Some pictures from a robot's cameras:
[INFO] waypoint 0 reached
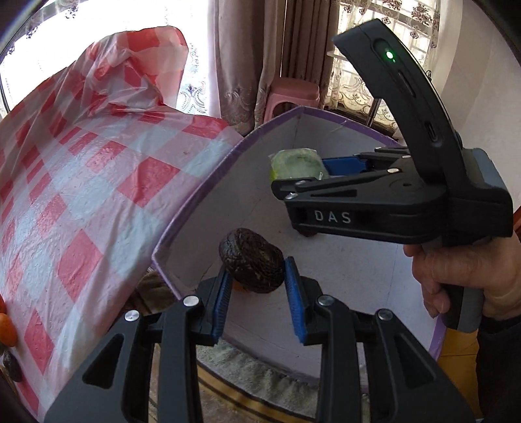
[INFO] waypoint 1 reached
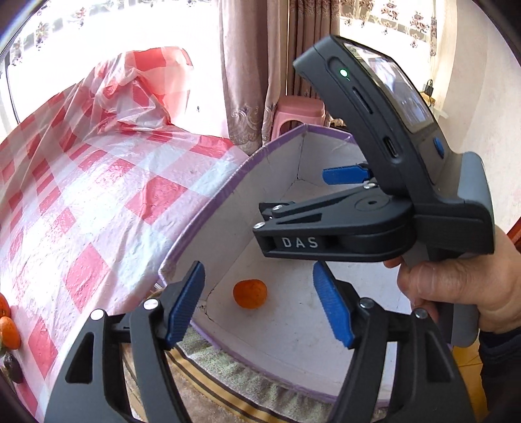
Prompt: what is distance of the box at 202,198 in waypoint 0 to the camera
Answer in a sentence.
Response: The camera is 173 millimetres from the box at 202,198 in waypoint 0.

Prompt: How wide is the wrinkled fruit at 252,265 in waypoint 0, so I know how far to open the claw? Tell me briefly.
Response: 29 millimetres

